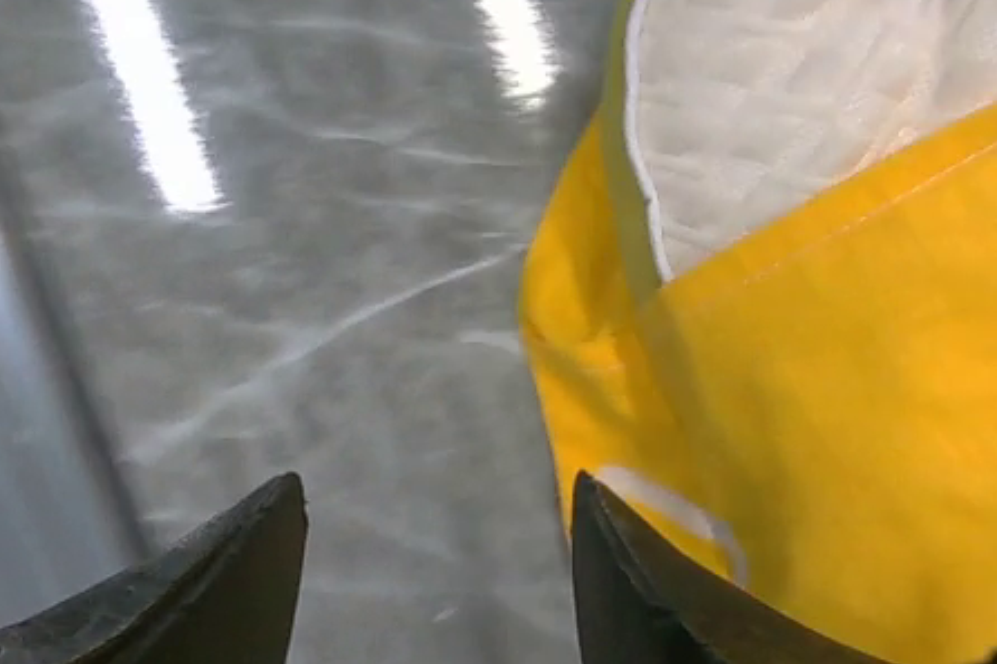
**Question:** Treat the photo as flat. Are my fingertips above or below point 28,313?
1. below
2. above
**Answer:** 1

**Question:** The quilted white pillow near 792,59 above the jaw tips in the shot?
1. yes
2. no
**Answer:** 1

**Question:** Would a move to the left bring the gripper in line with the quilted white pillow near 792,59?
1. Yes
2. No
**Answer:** 2

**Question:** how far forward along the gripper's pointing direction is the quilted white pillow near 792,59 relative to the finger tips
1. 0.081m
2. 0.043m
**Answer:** 1

